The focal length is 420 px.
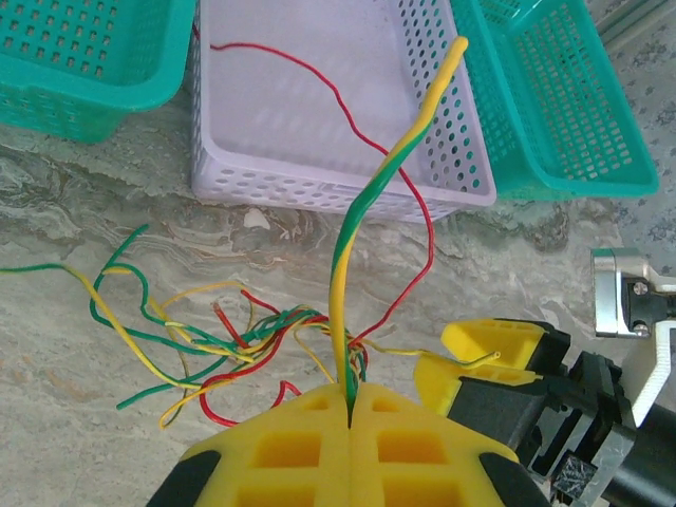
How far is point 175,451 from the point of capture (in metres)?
0.26

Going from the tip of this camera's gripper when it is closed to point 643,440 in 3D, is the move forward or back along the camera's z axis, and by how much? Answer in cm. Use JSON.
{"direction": "forward", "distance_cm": 10.1}

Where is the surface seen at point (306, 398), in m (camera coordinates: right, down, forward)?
(-0.007, 0.029, 0.082)

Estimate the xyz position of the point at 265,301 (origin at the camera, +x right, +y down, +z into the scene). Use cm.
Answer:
(-5.9, 3.6, 31.8)

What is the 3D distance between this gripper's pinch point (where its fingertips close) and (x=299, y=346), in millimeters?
233

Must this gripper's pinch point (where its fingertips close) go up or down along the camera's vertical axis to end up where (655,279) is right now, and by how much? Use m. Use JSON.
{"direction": "up", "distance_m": 0.024}

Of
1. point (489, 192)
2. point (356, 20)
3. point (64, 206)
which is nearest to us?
point (64, 206)

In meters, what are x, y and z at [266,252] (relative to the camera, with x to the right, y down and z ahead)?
(-0.061, -0.001, 0.331)

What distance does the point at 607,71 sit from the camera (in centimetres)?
53.5

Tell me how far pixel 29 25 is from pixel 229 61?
0.469 feet

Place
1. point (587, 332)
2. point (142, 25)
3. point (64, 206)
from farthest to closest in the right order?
point (587, 332), point (142, 25), point (64, 206)

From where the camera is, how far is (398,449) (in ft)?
0.23

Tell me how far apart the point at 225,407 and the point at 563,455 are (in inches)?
8.00

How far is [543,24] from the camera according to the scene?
0.60 m

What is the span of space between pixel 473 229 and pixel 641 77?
50.1 centimetres

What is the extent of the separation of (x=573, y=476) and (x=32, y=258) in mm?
316

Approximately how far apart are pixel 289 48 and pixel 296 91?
0.05m

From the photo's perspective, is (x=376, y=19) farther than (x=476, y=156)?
Yes

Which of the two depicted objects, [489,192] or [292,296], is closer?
[292,296]

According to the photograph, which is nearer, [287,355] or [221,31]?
[287,355]

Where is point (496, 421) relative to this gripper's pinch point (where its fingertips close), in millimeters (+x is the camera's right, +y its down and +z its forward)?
(70, 43, 99)

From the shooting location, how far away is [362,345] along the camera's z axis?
0.34m

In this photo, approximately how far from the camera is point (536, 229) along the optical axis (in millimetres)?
525

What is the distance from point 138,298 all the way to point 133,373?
0.05 m

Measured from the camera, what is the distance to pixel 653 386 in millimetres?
185

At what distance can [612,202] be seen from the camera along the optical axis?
2.354 ft

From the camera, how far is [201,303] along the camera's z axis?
0.964ft
